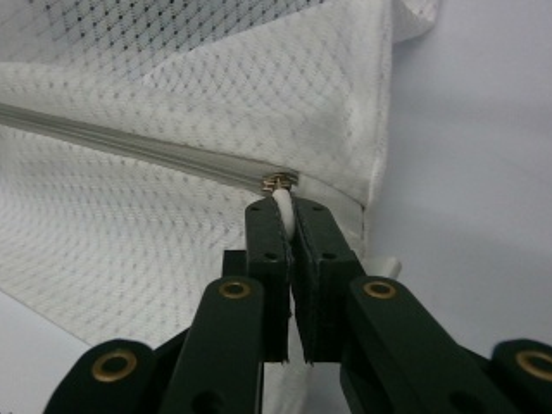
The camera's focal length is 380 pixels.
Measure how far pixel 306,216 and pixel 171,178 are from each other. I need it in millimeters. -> Roughly 80 mm.
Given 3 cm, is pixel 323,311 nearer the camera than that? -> No.
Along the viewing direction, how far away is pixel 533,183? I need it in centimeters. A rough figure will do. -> Roughly 14 cm.
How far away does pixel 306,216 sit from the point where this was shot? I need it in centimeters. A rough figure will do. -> Roughly 9 cm.
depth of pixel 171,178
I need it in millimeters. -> Roughly 154 mm.
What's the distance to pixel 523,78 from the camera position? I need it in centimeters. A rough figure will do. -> Roughly 16 cm.
